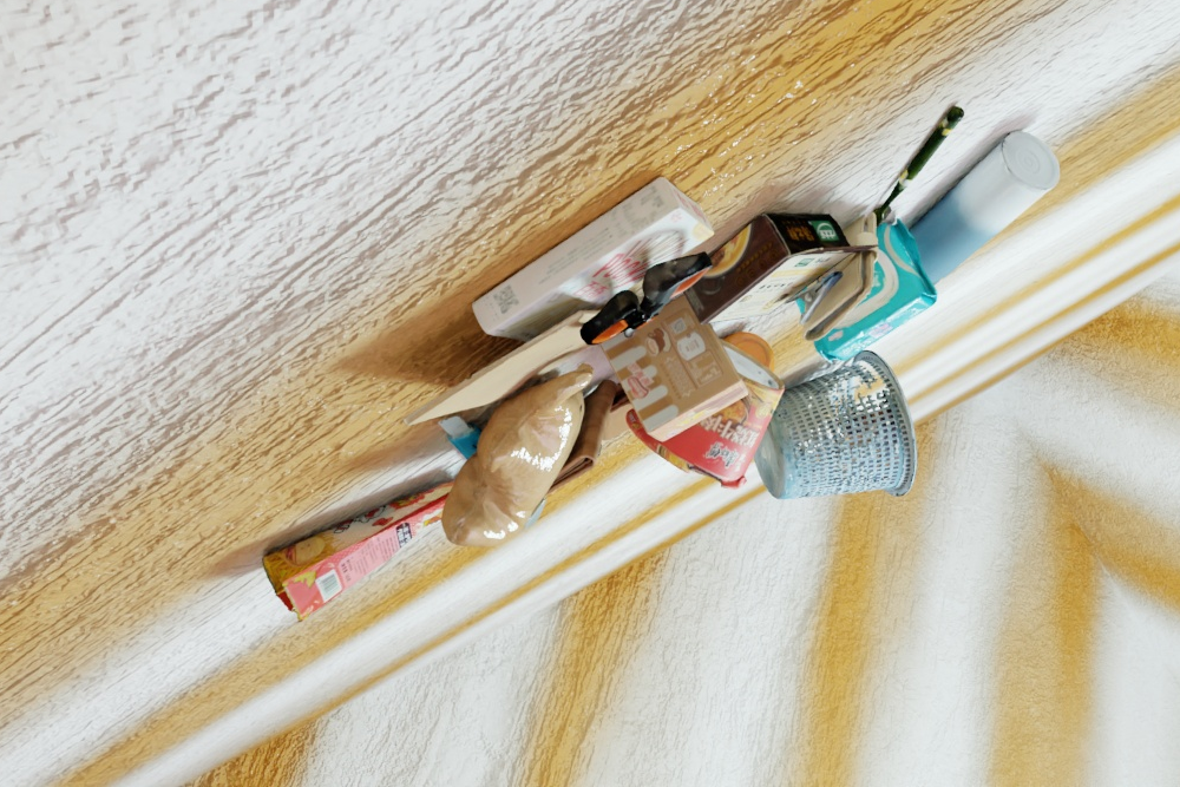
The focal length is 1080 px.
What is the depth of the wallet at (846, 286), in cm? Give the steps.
Endpoints: (874, 211), (812, 341)
True size ≈ 12.8 cm
Size in pixels = sqrt((874 - 812)^2 + (341 - 211)^2) = 144 px
Depth = focal length * true size / size in pixels = 1080 * 12.8 / 144 = 96.0 cm
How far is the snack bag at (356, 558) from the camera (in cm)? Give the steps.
Endpoints: (278, 596), (450, 482)
True size ≈ 20.6 cm
Size in pixels = sqrt((450 - 278)^2 + (596 - 482)^2) = 206 px
Depth = focal length * true size / size in pixels = 1080 * 20.6 / 206 = 108.0 cm
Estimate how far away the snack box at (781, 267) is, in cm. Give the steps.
Endpoints: (694, 311), (835, 219)
True size ≈ 14.1 cm
Size in pixels = sqrt((835 - 694)^2 + (311 - 219)^2) = 168 px
Depth = focal length * true size / size in pixels = 1080 * 14.1 / 168 = 90.6 cm
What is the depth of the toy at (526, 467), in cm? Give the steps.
Endpoints: (577, 368), (479, 547)
True size ≈ 18.1 cm
Size in pixels = sqrt((577 - 479)^2 + (547 - 368)^2) = 204 px
Depth = focal length * true size / size in pixels = 1080 * 18.1 / 204 = 95.8 cm
